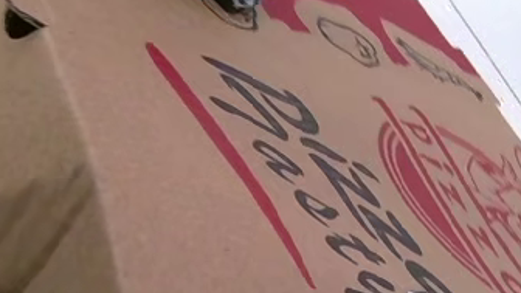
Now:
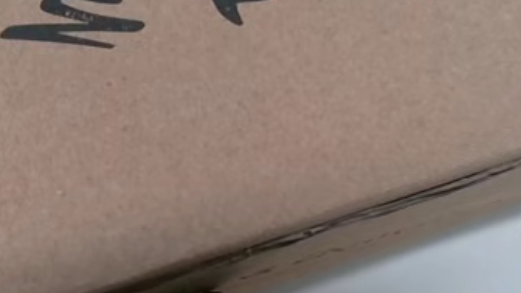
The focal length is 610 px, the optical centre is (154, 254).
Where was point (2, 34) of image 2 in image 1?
moved
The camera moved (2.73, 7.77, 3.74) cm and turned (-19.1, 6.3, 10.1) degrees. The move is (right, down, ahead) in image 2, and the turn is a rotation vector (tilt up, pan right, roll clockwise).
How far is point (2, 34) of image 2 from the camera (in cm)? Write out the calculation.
Same point in image 1: it moved, so can't triangulate
Depth ≈ 7.0 cm
